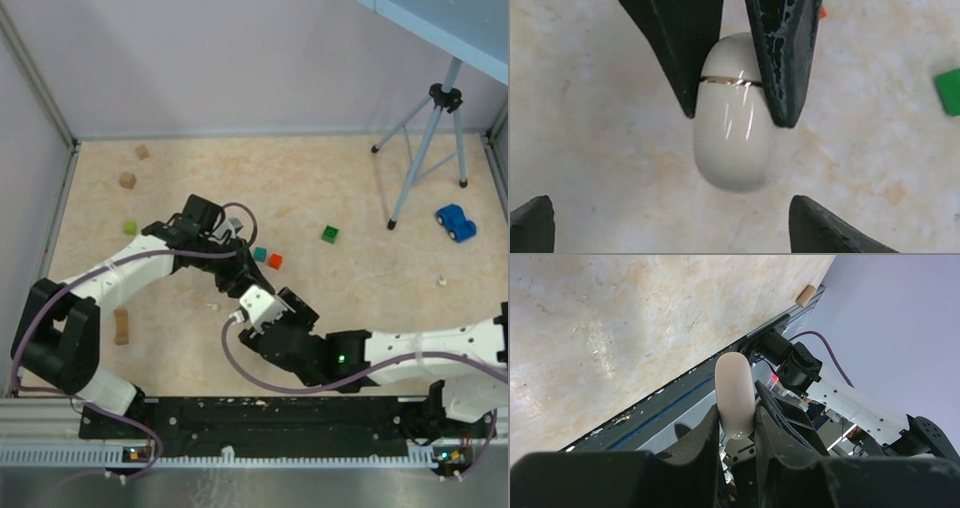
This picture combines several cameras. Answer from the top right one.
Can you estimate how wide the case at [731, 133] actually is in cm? 1.9
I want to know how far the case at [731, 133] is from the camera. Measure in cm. 12.7
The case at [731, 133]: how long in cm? 4.1
